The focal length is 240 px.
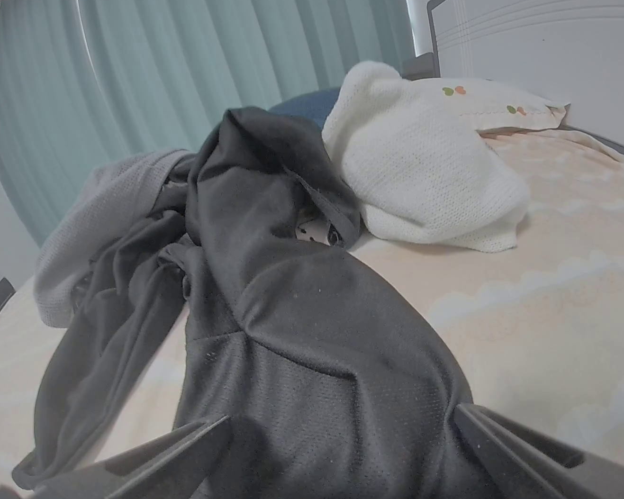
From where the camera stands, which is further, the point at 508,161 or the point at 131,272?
the point at 508,161

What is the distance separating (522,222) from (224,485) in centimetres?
23.3

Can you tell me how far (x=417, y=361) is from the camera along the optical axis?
0.083 m

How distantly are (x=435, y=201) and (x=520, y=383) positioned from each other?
0.103 metres

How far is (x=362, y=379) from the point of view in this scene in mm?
78

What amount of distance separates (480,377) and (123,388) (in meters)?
0.187

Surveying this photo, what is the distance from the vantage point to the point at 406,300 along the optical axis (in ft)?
0.374

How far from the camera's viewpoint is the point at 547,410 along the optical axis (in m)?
0.052

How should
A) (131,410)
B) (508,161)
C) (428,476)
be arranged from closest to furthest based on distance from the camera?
(428,476) < (131,410) < (508,161)

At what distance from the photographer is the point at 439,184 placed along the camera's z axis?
13.0cm

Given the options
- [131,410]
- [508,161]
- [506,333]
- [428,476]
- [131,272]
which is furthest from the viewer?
[508,161]

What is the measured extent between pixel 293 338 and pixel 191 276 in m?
0.077

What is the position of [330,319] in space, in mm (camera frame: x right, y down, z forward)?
(8, 32, 109)

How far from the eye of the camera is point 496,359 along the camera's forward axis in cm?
7.6

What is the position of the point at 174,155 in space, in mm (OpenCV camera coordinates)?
(-136, -96, 226)

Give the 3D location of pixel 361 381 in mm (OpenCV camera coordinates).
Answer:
(17, 46, 78)

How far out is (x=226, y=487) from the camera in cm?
5.9

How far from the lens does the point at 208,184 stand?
172 millimetres

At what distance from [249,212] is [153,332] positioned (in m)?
0.101

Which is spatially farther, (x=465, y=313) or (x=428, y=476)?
(x=465, y=313)

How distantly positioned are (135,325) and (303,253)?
0.120m

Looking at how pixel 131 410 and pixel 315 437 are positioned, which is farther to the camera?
pixel 131 410

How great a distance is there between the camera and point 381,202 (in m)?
0.155
